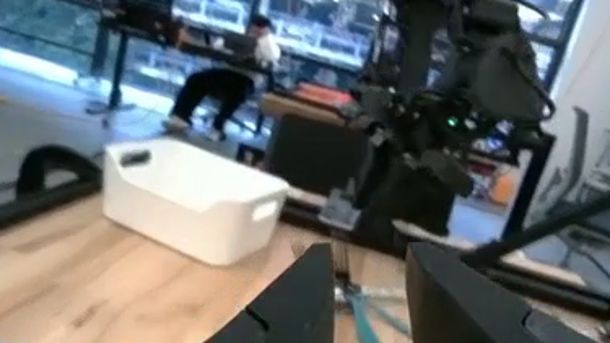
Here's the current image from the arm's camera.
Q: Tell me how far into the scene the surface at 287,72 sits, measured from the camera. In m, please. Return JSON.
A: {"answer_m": 4.396}
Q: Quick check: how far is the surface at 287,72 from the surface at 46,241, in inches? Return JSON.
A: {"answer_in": 156.2}
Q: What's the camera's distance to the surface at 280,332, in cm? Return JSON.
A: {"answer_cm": 6.8}
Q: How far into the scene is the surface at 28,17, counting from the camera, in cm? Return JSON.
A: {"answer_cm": 469.1}
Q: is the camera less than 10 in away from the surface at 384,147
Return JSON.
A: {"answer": false}
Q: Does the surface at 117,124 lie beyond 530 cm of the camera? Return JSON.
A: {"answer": false}
